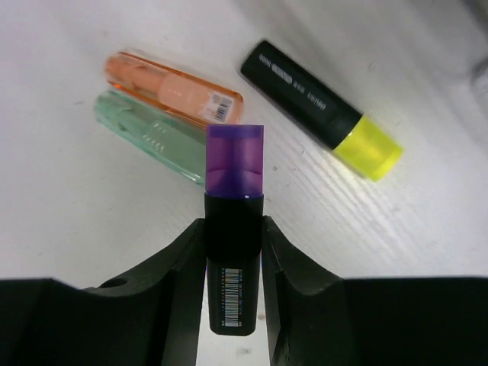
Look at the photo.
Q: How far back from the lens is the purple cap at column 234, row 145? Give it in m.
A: 0.128 meters.
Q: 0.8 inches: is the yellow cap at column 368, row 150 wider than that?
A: Yes.
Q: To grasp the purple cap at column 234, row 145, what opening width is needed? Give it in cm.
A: 2.5 centimeters.
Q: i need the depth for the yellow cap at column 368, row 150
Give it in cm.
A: 17.1 centimeters.
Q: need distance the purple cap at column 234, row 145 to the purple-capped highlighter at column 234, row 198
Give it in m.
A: 0.023 meters.
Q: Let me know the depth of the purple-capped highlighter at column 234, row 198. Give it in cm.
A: 13.0 centimeters.
